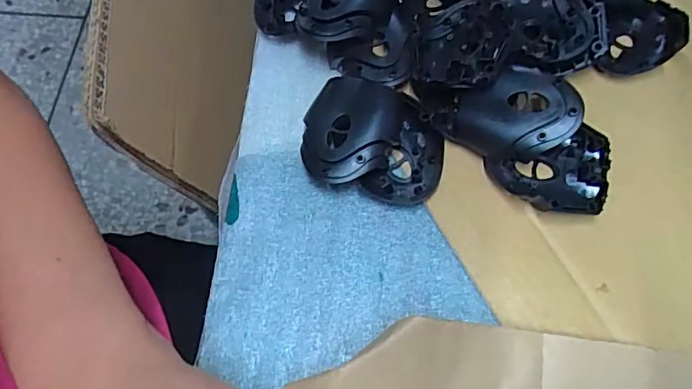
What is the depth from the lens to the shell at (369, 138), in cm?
28.4
